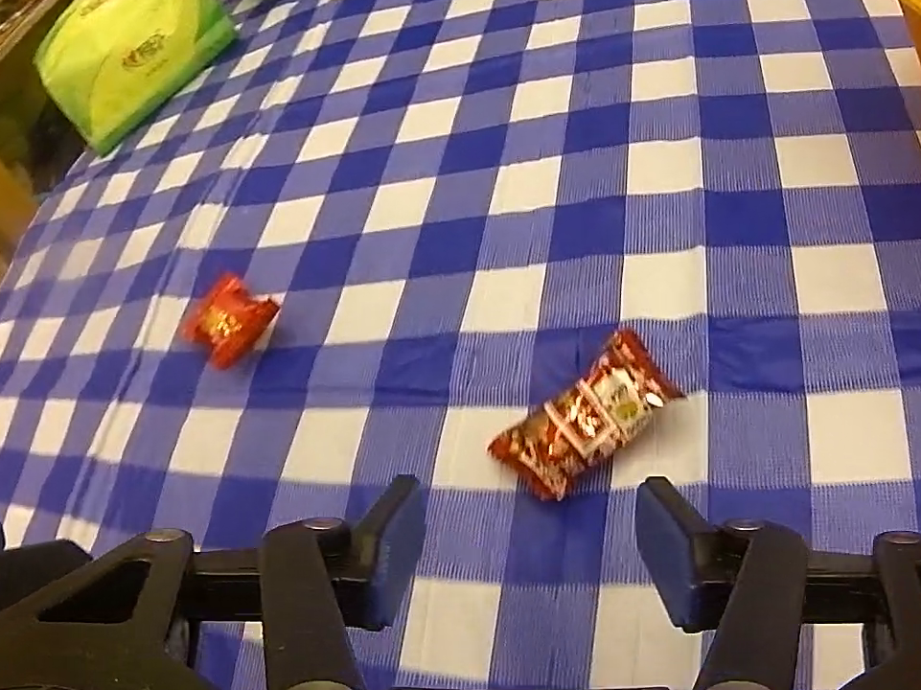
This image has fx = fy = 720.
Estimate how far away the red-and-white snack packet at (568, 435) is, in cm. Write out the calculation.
True size ~ 5.0 cm
Edge pixels: (519, 478), (653, 362)
Size in pixels = sqrt((653 - 519)**2 + (478 - 362)**2) = 177 px
Distance = focal length * true size / size in pixels = 720 * 5.0 / 177 = 20.3 cm
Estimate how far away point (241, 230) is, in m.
0.319
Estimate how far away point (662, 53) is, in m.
0.304
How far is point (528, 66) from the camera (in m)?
0.328
